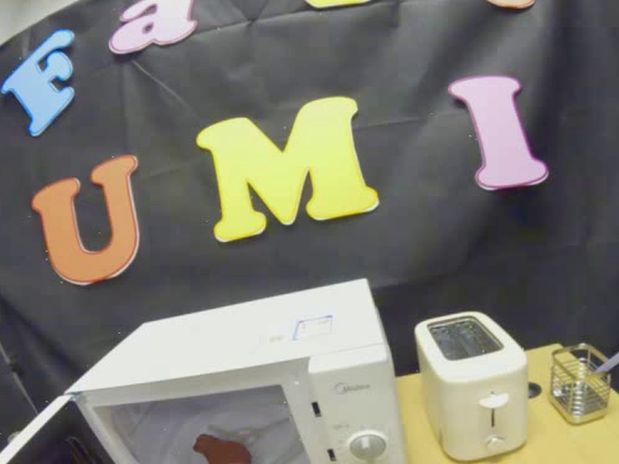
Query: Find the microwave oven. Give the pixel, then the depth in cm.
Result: (251, 366), 39 centimeters
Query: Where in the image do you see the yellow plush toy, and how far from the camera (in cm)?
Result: No yellow plush toy in view.
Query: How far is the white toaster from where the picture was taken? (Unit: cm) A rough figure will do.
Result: 42
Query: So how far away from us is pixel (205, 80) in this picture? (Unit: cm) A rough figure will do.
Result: 85
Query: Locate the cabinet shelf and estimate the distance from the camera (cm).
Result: Can't see any cabinet shelf.
